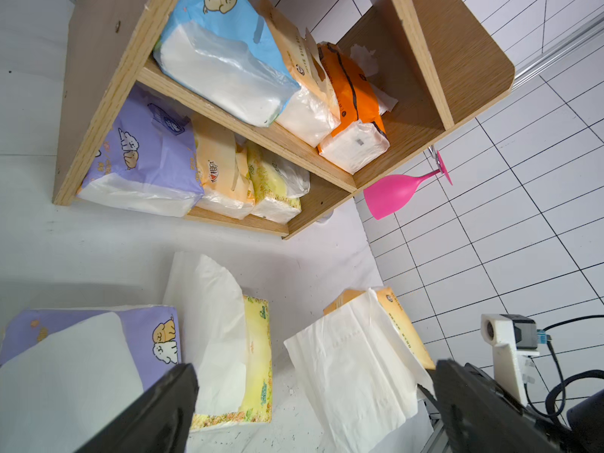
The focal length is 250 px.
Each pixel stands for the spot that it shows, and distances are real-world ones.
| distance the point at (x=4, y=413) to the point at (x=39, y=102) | 28 centimeters |
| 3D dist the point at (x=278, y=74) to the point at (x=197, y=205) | 20 centimeters |
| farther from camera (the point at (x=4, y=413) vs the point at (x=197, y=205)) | the point at (x=197, y=205) |
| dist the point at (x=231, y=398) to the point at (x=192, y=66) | 25 centimeters |
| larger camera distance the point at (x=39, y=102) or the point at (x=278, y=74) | the point at (x=39, y=102) |
